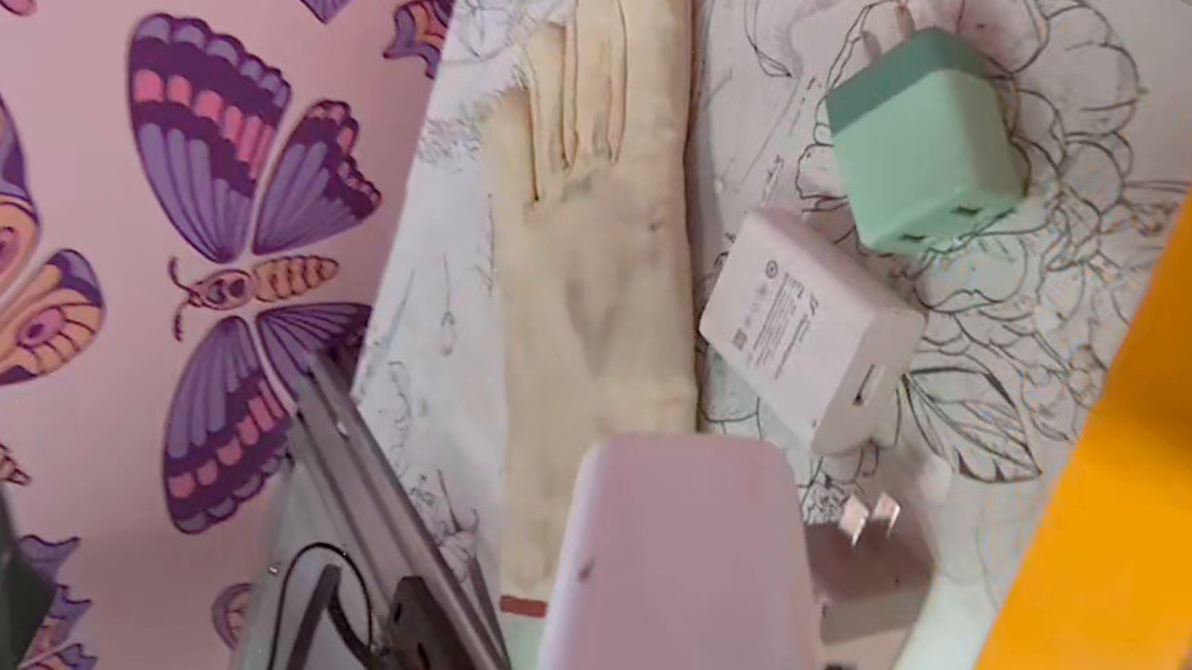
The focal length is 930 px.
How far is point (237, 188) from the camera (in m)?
0.582
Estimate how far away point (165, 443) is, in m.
0.606
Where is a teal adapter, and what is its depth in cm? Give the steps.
Position in the image: (933, 177)
Opposite edges: (838, 170), (1000, 115)
Span in pixels = √((1000 − 838)² + (170 − 115)²) = 171 px
Actual span ≈ 4.5 cm
Depth = focal length × actual span / span in pixels = 930 × 4.5 / 171 = 24.5 cm
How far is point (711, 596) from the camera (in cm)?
9.0
